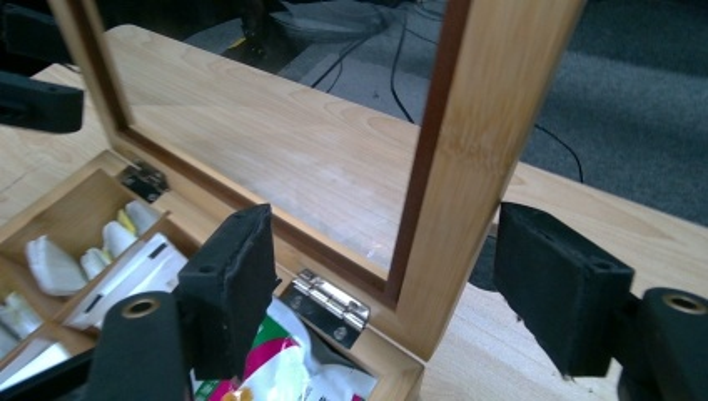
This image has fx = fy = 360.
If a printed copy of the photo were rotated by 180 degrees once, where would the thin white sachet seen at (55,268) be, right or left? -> right
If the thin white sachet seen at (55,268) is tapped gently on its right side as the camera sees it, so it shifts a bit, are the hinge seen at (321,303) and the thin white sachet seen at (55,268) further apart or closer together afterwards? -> further apart
